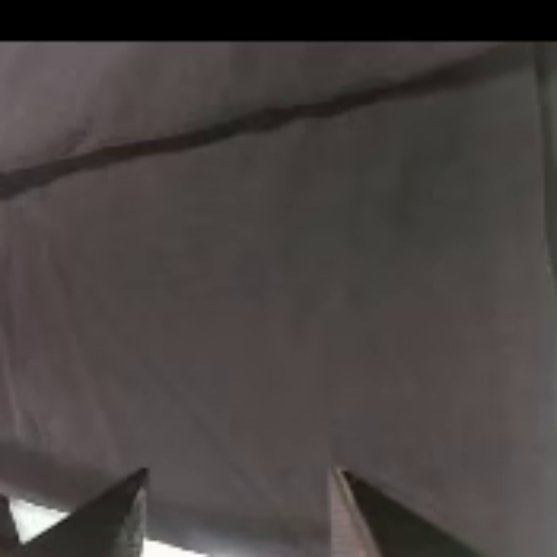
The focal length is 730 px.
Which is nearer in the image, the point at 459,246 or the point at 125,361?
the point at 459,246

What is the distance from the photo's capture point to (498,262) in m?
0.24

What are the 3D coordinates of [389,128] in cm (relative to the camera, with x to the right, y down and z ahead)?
(3.8, -5.1, 25.9)

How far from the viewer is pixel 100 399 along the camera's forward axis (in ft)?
1.32

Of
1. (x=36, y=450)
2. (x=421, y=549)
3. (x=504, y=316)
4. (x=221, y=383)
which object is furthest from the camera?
(x=36, y=450)

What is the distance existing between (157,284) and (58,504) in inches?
7.84

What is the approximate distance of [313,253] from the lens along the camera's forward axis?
0.29 meters

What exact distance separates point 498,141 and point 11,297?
31.4cm

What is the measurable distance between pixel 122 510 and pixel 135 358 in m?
0.22

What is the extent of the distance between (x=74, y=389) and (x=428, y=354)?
0.764ft

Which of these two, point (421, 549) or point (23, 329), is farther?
point (23, 329)

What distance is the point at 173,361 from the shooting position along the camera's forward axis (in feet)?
1.17

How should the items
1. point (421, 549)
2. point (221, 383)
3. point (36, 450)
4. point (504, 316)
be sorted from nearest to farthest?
point (421, 549) → point (504, 316) → point (221, 383) → point (36, 450)

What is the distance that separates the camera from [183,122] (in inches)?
12.60

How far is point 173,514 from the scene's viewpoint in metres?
0.38

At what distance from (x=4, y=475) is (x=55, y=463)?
72 millimetres

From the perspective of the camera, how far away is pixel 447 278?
256 mm

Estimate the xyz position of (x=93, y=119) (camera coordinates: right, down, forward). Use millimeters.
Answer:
(-89, -77, 357)

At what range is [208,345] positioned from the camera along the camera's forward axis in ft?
1.11

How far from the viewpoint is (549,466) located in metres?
0.25

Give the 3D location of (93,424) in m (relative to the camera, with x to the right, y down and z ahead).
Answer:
(-0.107, 0.085, 0.412)

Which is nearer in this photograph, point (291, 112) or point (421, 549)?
point (421, 549)

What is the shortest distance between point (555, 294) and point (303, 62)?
0.12 meters
